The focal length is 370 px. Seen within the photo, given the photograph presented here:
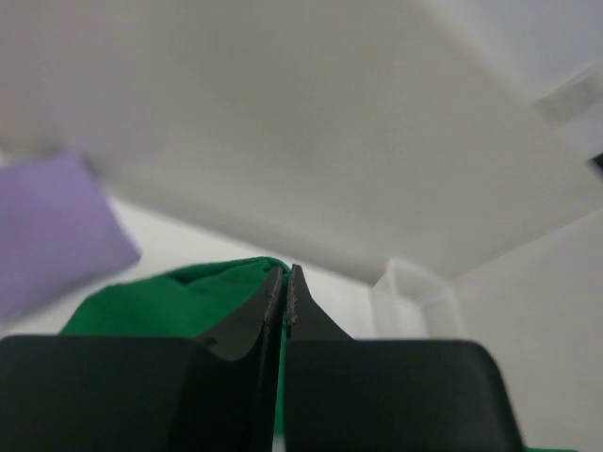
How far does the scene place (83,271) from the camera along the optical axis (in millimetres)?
511

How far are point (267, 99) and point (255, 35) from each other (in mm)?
94

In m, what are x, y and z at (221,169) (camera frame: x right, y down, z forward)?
(-0.139, -0.104, 0.645)

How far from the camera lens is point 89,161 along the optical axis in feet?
2.02

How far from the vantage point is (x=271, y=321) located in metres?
0.09

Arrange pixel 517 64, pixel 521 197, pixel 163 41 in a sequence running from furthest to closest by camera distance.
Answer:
pixel 521 197 > pixel 517 64 > pixel 163 41

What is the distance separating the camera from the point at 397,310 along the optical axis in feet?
2.88

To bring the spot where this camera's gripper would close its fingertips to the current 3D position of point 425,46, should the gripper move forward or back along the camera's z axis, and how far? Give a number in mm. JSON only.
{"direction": "forward", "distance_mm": 317}

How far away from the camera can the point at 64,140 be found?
579 mm

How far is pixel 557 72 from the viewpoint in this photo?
55.8cm

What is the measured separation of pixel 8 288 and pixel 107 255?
126 mm

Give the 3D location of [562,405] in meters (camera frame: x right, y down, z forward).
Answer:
(0.548, 0.369, 0.767)

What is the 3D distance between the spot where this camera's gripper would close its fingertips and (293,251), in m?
0.70

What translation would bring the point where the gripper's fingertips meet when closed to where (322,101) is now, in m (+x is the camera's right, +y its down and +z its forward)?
(0.036, -0.200, 0.378)

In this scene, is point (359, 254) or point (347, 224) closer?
point (347, 224)

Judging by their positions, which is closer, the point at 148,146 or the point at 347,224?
the point at 148,146

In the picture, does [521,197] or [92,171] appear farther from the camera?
[521,197]

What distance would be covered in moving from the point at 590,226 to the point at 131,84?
3.144ft

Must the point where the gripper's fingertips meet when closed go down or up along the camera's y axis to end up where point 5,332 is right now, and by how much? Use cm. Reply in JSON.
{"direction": "down", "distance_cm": 11.4}

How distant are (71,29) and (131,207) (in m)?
0.29

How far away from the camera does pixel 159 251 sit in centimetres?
64.4

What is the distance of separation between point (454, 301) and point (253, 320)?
1.04 metres

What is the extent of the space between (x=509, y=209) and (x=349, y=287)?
15.54 inches

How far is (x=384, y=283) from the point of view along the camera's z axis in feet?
3.05

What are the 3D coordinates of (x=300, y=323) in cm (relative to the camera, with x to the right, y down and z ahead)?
(0.0, 2.2, 8.8)

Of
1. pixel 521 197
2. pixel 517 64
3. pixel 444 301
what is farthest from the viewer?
pixel 444 301

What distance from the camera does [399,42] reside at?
45.9 centimetres
